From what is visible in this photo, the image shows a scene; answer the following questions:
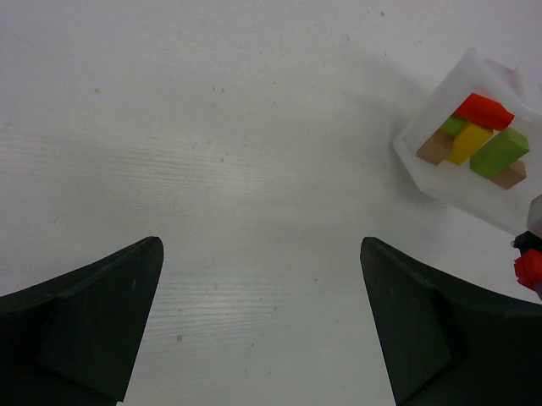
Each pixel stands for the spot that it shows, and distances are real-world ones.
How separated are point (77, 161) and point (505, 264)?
0.582 metres

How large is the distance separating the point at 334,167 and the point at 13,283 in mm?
271

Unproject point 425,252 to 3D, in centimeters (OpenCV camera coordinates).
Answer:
(18.5, 5.8, 40.7)

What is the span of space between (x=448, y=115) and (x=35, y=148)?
0.341 meters

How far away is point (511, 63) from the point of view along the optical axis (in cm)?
54.2

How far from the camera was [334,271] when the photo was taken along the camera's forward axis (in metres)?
0.330

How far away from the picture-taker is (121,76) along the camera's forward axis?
23.4 centimetres

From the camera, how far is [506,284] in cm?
51.0

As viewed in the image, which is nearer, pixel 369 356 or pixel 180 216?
pixel 180 216

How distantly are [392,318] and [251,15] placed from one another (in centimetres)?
28.0

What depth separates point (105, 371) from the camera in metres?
0.100

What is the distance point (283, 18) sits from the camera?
0.307 meters

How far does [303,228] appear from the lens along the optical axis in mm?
312

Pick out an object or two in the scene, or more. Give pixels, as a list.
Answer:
- tray (474, 199)

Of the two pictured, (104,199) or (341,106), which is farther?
(341,106)

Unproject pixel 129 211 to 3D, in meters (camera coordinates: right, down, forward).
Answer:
(-0.105, 0.004, 0.234)

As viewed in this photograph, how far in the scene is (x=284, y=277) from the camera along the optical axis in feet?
0.984

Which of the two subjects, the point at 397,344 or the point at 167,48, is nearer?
the point at 397,344
